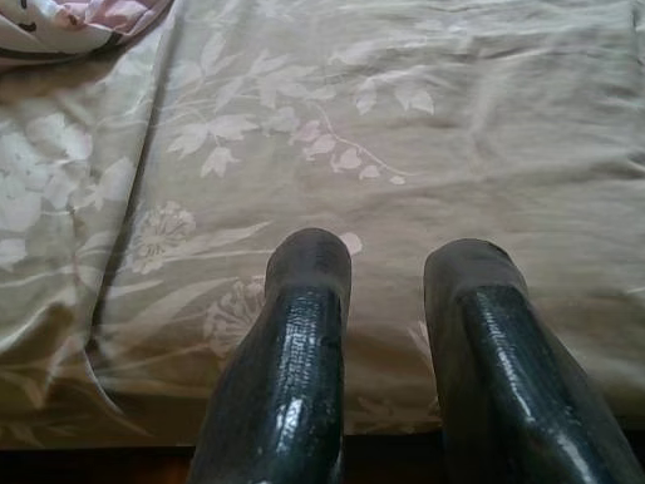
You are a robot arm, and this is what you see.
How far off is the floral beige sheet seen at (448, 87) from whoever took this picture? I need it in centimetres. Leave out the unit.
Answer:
42
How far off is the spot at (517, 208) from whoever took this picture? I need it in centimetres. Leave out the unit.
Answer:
35
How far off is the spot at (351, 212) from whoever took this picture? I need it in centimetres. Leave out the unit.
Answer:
37
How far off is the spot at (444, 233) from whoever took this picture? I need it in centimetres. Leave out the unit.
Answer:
35
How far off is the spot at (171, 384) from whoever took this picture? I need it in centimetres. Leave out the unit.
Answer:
37
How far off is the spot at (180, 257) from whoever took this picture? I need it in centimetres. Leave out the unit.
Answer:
38
